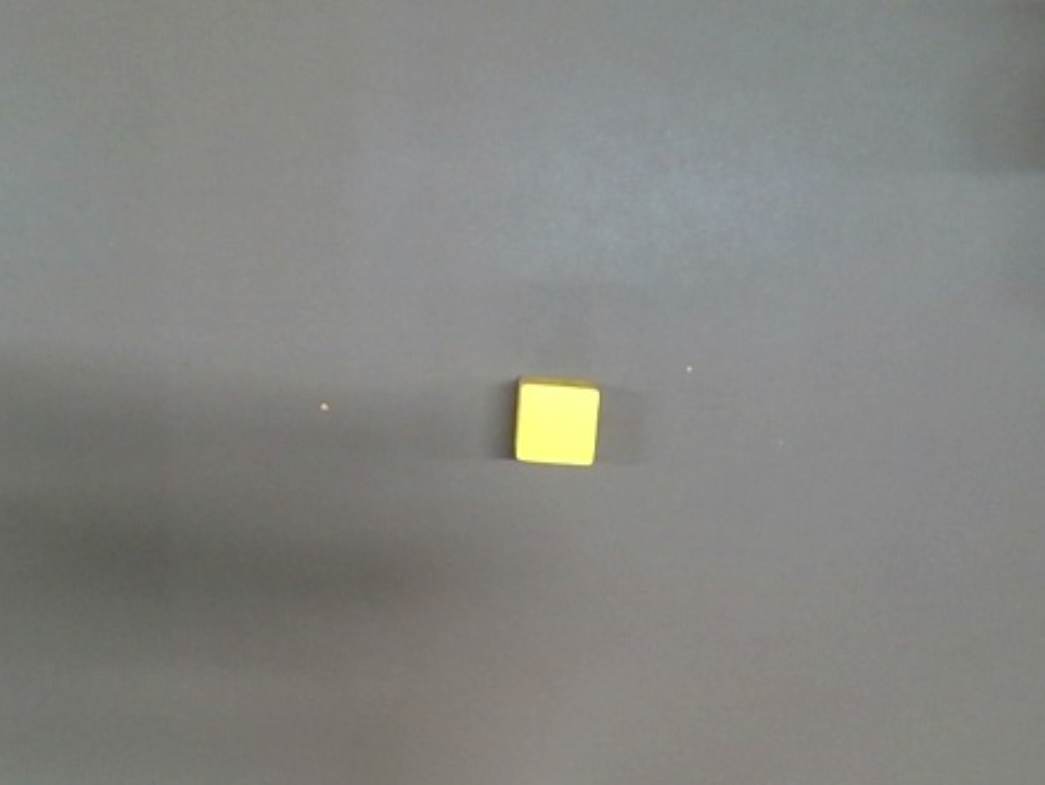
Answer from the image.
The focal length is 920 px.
Q1. the yellow block at 558,411 how wide
A1. 4.9 centimetres

Q2. Guess how far the yellow block at 558,411 is from the lens.
A2. 58.1 centimetres

